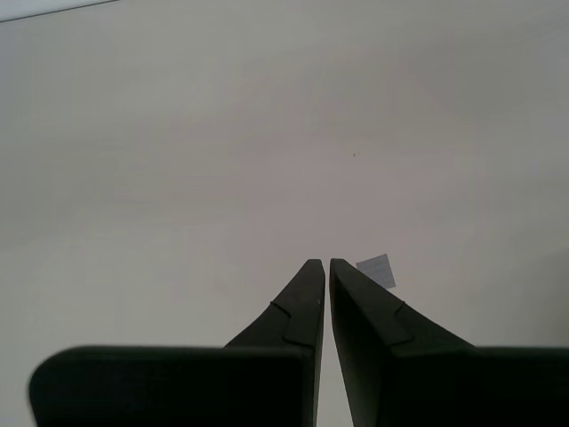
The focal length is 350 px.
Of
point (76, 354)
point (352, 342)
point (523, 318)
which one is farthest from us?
point (523, 318)

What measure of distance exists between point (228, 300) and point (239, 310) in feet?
0.037

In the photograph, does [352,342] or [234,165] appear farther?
[234,165]

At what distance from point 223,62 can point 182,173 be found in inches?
3.81

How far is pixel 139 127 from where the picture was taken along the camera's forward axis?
0.901 ft

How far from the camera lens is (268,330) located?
61 millimetres

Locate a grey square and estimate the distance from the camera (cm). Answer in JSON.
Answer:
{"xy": [376, 271], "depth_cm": 25.3}

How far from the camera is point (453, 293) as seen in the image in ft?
0.818

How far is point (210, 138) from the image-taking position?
274 mm

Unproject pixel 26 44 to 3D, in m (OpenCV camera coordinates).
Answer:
(-0.213, -0.138, 0.278)

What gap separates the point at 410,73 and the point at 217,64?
156 mm

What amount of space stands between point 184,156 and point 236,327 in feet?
0.445

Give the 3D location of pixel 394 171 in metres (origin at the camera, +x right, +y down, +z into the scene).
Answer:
(0.079, -0.035, 0.269)

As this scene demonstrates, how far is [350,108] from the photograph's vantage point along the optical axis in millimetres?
277

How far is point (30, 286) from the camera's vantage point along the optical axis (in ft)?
0.819

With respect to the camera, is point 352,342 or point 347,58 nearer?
point 352,342

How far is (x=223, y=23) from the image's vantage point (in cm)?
28.7

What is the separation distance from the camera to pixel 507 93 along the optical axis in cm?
27.7
